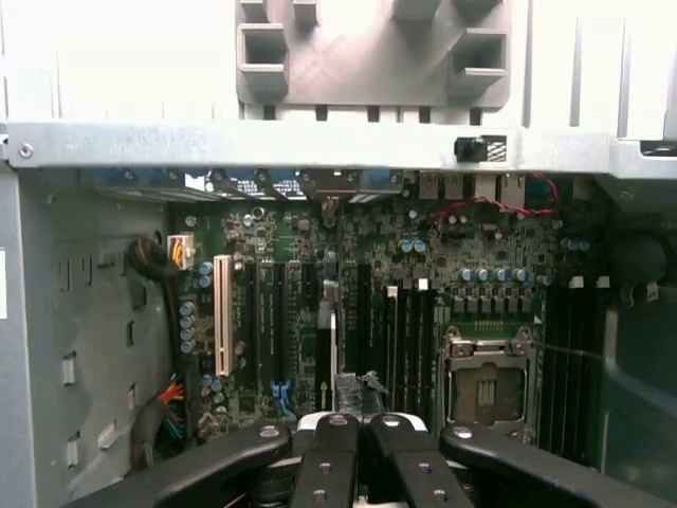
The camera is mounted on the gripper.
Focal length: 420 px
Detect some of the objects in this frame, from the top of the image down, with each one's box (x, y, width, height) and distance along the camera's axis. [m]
- white PCI slot: [214, 255, 19, 121]; 0.291 m
- blue capacitor: [199, 261, 15, 14]; 0.298 m
- black RAM slot: [273, 262, 17, 121]; 0.307 m
- black RAM slot: [244, 264, 17, 125]; 0.305 m
- black RAM slot: [353, 265, 19, 110]; 0.310 m
- blue capacitor: [494, 268, 18, 15]; 0.305 m
- blue capacitor: [199, 275, 14, 13]; 0.298 m
- black RAM slot: [405, 290, 17, 125]; 0.313 m
- black RAM slot: [419, 291, 18, 138]; 0.311 m
- blue capacitor: [179, 302, 17, 14]; 0.300 m
- blue capacitor: [180, 328, 14, 13]; 0.300 m
- blue capacitor: [180, 341, 16, 14]; 0.301 m

